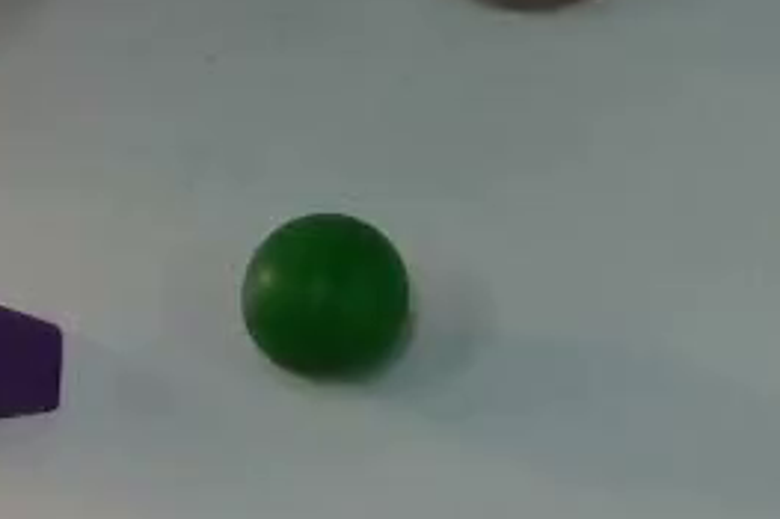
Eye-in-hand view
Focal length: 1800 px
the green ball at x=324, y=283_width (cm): 4.3
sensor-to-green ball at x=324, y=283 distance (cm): 46.6
